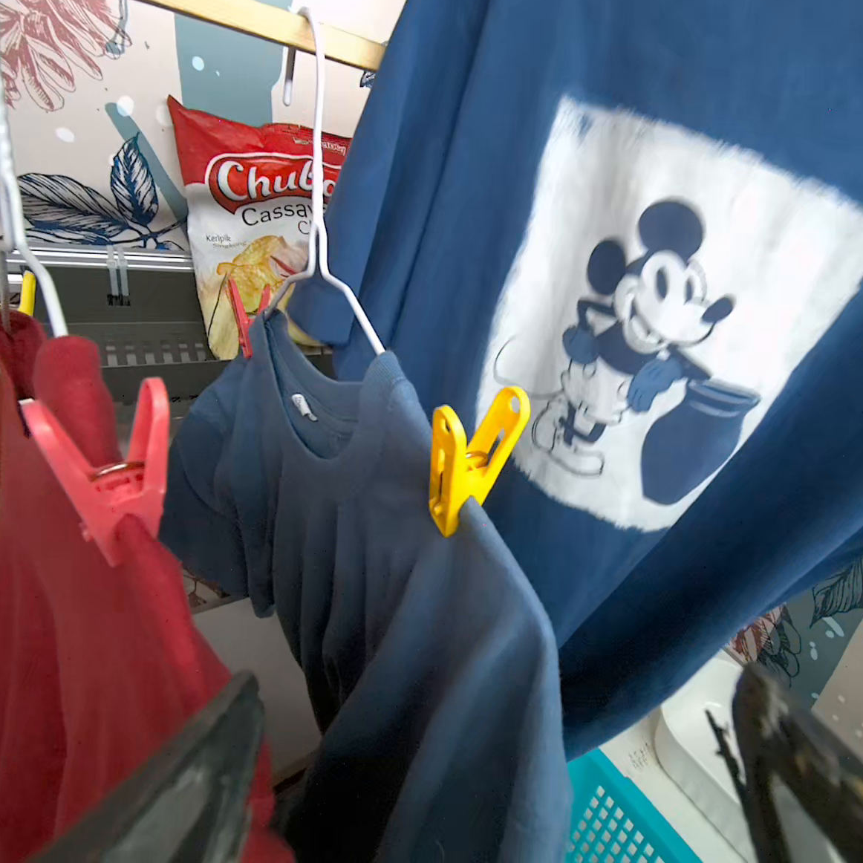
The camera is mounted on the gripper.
Range to the medium blue t-shirt near 381,650 (cm)? -> 21.1
Determine the left-right offset of the medium blue t-shirt near 381,650 from the fingertips. Report lengths in cm. Count right as positive. -> -4.5
